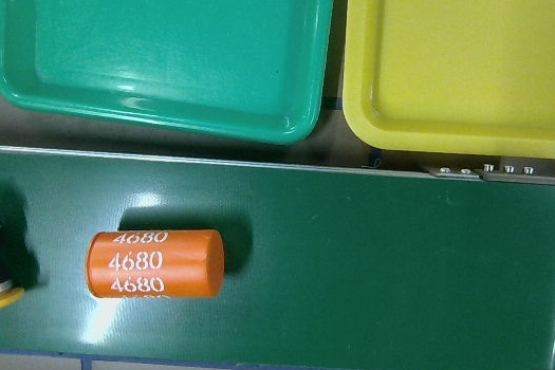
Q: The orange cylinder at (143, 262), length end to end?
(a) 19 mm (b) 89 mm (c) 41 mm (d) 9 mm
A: b
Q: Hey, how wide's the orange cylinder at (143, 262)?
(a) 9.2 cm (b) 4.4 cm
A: b
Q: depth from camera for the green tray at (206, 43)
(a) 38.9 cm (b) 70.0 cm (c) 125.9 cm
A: a
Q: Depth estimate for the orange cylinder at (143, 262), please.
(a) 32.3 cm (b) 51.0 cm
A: a
